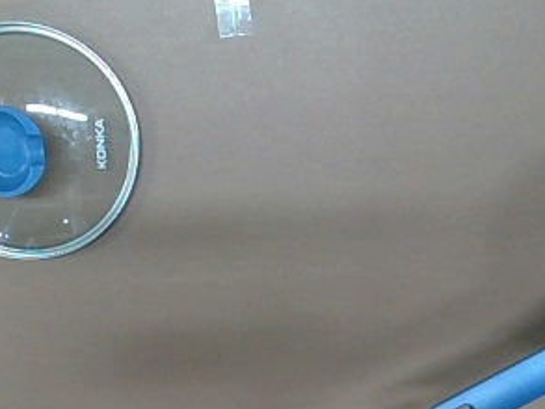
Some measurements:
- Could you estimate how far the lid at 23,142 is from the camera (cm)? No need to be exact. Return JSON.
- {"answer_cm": 48}
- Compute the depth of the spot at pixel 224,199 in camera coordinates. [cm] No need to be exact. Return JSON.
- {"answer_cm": 54}
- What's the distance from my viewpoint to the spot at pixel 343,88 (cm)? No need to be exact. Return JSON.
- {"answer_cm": 53}
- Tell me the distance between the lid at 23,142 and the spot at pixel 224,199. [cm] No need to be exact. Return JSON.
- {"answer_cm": 15}
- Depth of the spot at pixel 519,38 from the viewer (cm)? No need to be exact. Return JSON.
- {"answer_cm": 53}
